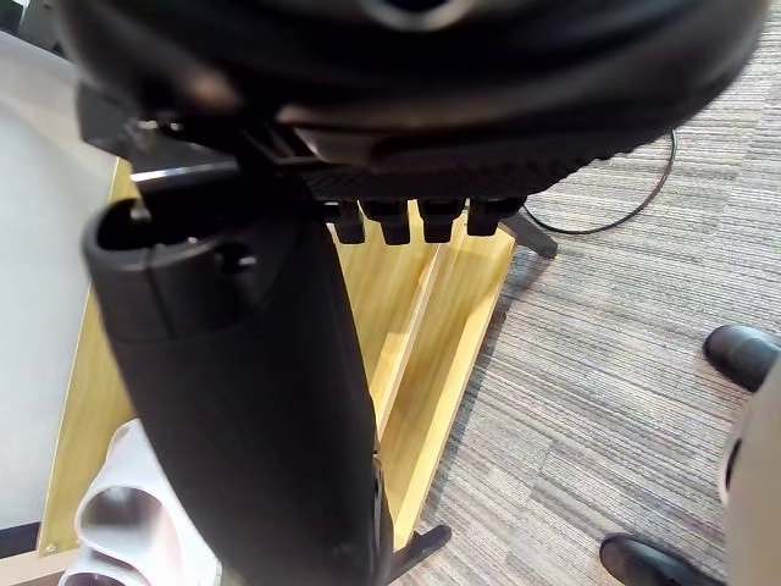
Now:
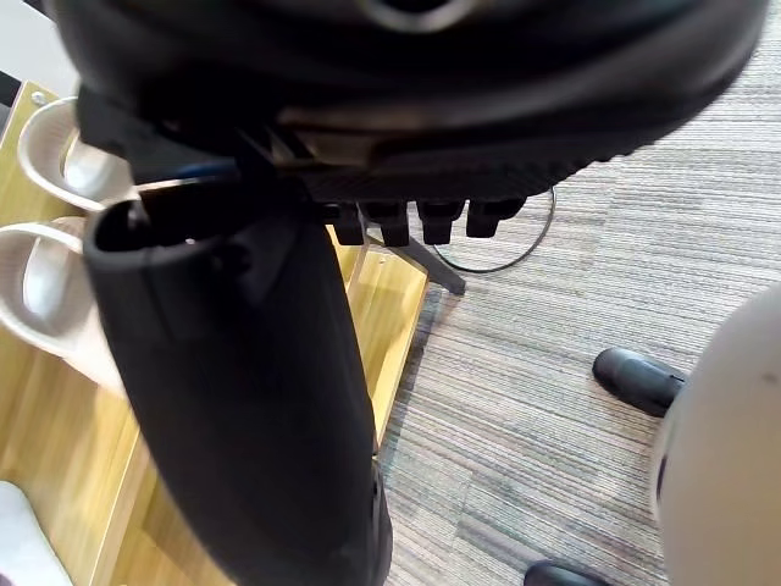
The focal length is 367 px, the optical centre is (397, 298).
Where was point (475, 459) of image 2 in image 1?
[556, 428]
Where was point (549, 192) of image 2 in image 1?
[668, 139]
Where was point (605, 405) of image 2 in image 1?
[714, 387]
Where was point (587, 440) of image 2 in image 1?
[687, 421]
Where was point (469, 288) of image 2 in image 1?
[561, 251]
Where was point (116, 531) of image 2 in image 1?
hidden
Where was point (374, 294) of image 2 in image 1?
[457, 257]
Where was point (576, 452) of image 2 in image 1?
[672, 432]
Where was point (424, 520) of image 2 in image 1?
[498, 479]
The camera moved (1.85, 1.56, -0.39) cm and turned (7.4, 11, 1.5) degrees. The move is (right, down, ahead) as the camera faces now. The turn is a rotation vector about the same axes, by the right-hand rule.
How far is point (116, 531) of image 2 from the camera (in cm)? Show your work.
Match in image 1: hidden, so can't triangulate
Depth ≈ 25.3 cm
